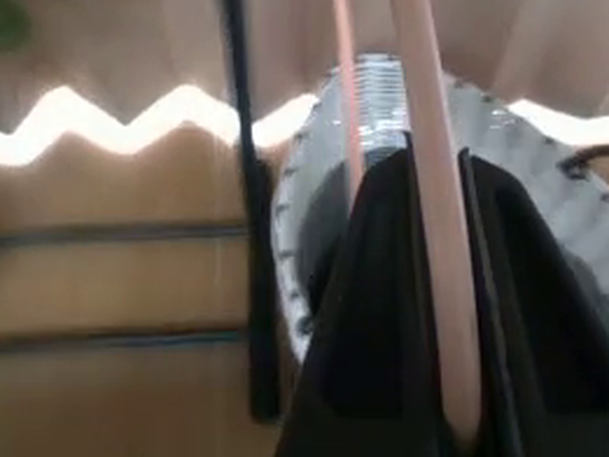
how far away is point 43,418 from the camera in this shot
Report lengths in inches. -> 41.5 in.
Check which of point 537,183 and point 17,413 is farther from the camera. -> Point 17,413.
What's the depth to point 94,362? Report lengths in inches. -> 42.5 in.
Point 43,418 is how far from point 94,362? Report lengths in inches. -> 3.7 in.
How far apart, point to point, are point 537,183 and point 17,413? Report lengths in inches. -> 29.0 in.
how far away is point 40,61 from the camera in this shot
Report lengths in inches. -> 44.7 in.
